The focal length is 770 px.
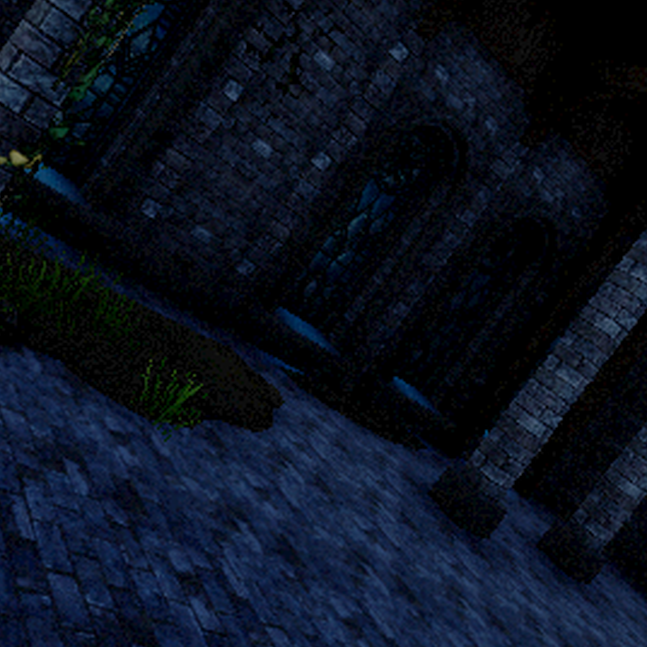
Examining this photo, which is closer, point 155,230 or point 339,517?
point 339,517

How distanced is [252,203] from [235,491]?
5768 millimetres

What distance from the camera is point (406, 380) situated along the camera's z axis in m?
15.0

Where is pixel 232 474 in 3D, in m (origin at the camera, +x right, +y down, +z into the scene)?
(-0.78, 1.25, 6.59)

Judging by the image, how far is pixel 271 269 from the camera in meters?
11.8

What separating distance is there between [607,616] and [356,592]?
7.05m

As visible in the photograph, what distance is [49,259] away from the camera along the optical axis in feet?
27.2

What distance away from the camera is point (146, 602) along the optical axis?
4.08 m

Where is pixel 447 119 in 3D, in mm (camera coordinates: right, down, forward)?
(1885, -3185, 11846)

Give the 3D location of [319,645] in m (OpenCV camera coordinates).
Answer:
(-0.04, 1.98, 4.96)

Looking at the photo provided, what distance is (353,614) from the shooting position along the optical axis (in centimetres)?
573

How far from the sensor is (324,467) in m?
8.72

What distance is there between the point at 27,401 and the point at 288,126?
22.2 feet

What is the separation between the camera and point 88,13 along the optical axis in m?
5.37

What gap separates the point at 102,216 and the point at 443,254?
6061 millimetres

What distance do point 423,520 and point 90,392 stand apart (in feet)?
16.3

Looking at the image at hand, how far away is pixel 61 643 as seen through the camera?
338 cm

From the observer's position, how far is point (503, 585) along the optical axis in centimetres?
932

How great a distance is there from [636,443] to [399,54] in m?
7.09
